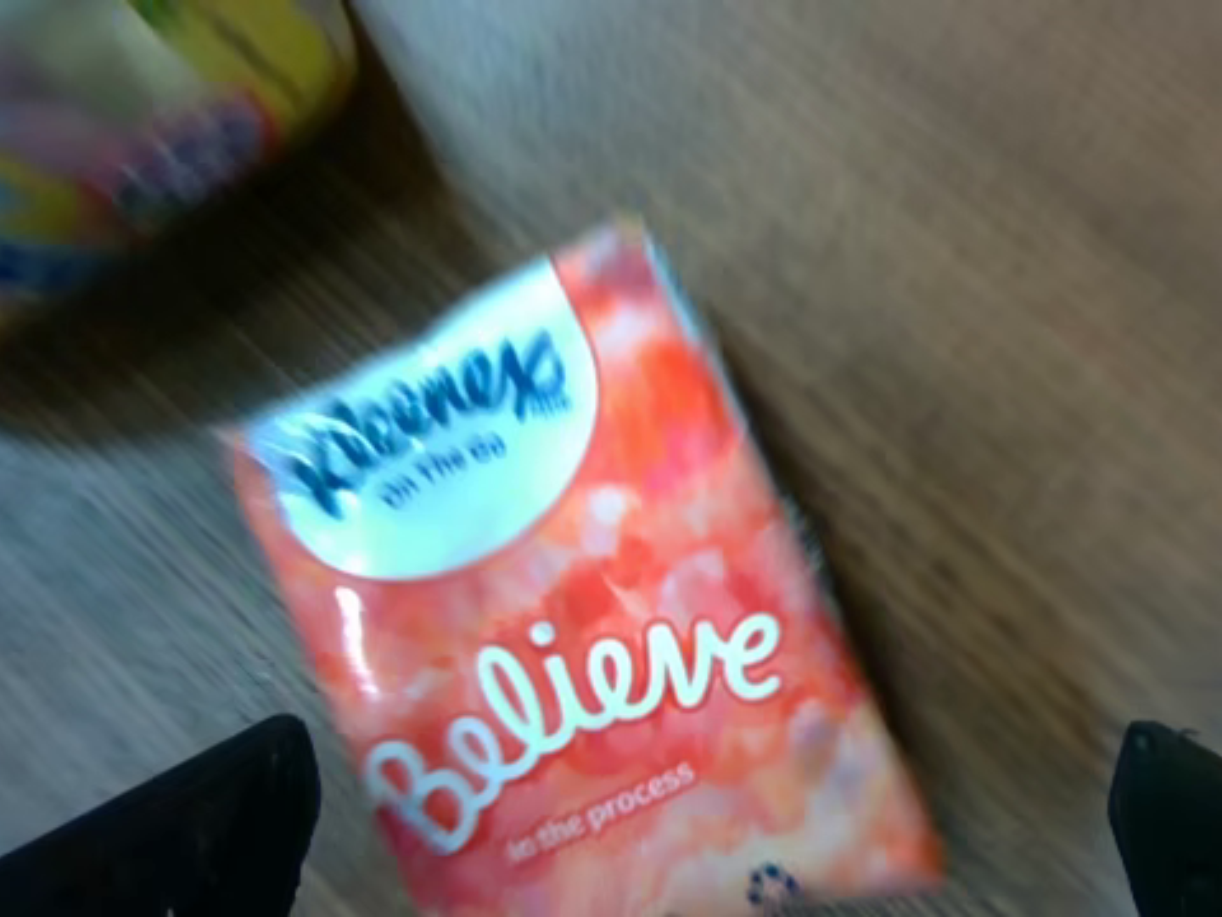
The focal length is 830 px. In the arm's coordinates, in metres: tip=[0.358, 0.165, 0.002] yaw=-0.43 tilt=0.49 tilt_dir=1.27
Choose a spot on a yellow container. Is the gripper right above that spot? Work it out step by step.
Yellow container: at (98, 105)
Where the gripper would land: (713, 759)
Error right in the image ~ -0.061 m
Error up in the image ~ 0.069 m
Image right, in the arm's axes = (cos(yaw), sin(yaw)) = (cos(-0.43), sin(-0.43)) = (0.909, -0.417)
Image up, in the arm's axes = (-sin(yaw), cos(yaw)) = (0.417, 0.909)
Move = error right * image right + error up * image up = -0.061 * (0.909, -0.417) + 0.069 * (0.417, 0.909) = (-0.027, 0.088) m
New position = tip + move = (0.358, 0.165) + (-0.027, 0.088) = (0.331, 0.253) m
Distance to move = sqrt((-0.027)**2 + 0.088**2) = 0.092 m
Lined up (within 0.02 m)? 0.092 >= 0.02, so no
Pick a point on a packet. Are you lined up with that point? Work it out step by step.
Packet: at (561, 607)
Where the gripper would land: (713, 759)
Error right in the image ~ -0.013 m
Error up in the image ~ 0.019 m
Image right, in the arm's axes = (cos(yaw), sin(yaw)) = (cos(-0.43), sin(-0.43)) = (0.909, -0.417)
Image up, in the arm's axes = (-sin(yaw), cos(yaw)) = (0.417, 0.909)
Move = error right * image right + error up * image up = -0.013 * (0.909, -0.417) + 0.019 * (0.417, 0.909) = (-0.004, 0.023) m
New position = tip + move = (0.358, 0.165) + (-0.004, 0.023) = (0.354, 0.188) m
Distance to move = sqrt((-0.004)**2 + 0.023**2) = 0.023 m
Lined up (within 0.02 m)? 0.023 >= 0.02, so no
